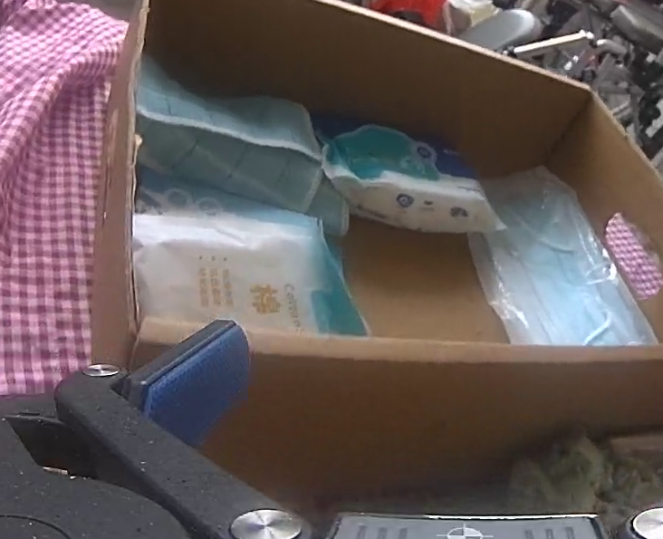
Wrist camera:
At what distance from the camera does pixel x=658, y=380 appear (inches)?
Roughly 11.5 inches.
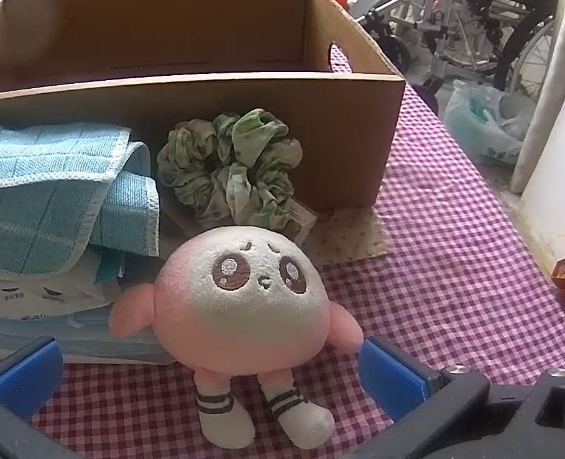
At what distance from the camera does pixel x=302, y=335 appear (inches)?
Roughly 8.7 inches.
